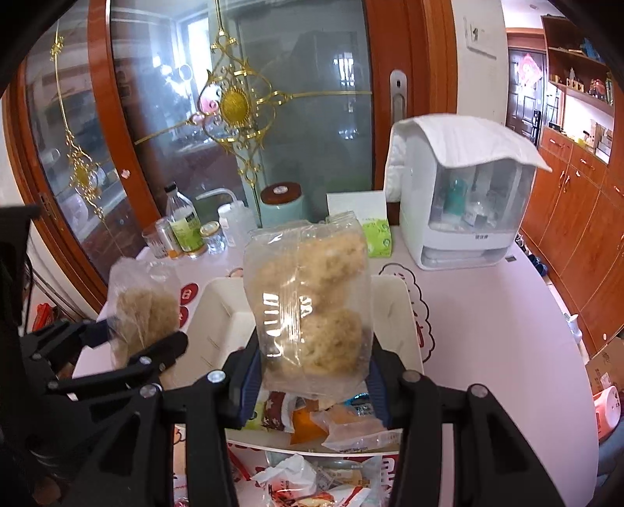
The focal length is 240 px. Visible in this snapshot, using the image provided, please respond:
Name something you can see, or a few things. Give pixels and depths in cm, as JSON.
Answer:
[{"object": "white bin", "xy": [218, 312], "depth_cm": 38.6}, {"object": "table", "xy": [488, 312], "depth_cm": 35.7}]

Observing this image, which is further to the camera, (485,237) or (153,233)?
(153,233)

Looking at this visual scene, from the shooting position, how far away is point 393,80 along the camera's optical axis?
0.353 metres

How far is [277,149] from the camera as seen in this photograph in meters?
0.487

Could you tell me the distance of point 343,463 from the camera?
217mm

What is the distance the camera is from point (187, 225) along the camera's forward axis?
0.502 m

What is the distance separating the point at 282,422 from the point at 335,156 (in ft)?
1.697

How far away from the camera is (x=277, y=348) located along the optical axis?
9.9cm

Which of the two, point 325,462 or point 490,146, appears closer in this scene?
point 325,462

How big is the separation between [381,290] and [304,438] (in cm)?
23.9

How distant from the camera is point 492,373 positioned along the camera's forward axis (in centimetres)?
27.5

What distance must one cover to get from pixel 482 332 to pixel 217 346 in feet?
1.514

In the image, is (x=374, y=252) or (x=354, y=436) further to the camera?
(x=374, y=252)

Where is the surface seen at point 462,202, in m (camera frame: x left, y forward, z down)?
(-0.264, 0.349, -0.115)

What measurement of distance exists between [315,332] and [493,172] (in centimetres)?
41.7

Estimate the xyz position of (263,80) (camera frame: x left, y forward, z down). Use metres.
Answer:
(0.101, 0.372, -0.386)

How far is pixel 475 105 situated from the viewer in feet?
1.124

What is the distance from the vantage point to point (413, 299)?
0.406m
